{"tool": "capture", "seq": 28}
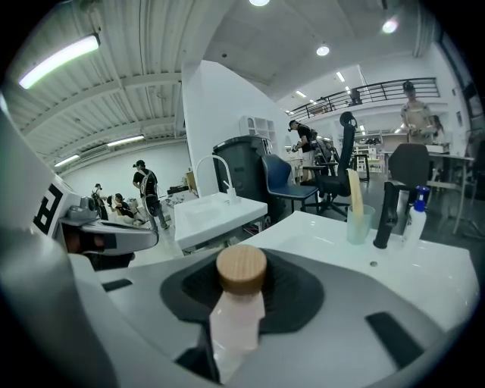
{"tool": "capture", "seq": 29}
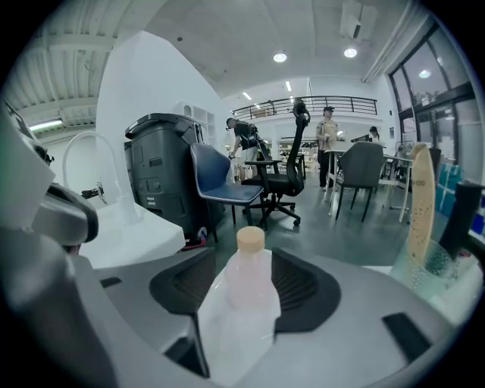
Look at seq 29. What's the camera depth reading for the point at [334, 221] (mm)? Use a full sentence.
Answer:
From where the picture was taken, the point at [334, 221] is about 1013 mm away.
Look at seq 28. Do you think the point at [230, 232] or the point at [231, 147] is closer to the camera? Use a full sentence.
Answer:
Checking the point at [230, 232] against the point at [231, 147], the one with less depth is the point at [230, 232].
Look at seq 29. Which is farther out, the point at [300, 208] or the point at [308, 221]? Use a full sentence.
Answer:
For the point at [300, 208] versus the point at [308, 221], the deeper object is the point at [300, 208].
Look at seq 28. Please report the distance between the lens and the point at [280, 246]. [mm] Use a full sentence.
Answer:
Measured from the camera, the point at [280, 246] is 318 mm away.
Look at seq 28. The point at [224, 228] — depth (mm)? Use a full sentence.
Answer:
The photo places the point at [224, 228] at a depth of 478 mm.
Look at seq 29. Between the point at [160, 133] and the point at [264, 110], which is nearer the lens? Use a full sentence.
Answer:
Between the point at [264, 110] and the point at [160, 133], the one more in the foreground is the point at [160, 133].
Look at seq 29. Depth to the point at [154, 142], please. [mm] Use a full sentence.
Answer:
The z-distance from the camera to the point at [154, 142] is 620 mm.
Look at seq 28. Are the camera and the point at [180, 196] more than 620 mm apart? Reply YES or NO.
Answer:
YES
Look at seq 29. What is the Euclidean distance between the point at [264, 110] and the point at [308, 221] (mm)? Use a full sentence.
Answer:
A string stretched from the point at [264, 110] to the point at [308, 221] would measure 5639 mm.
